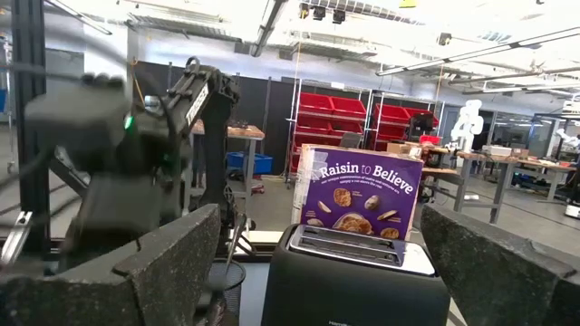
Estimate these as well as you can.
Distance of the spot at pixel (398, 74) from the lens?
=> 5199 mm
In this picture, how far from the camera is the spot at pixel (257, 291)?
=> 577 mm
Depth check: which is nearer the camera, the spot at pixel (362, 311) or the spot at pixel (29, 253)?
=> The spot at pixel (362, 311)
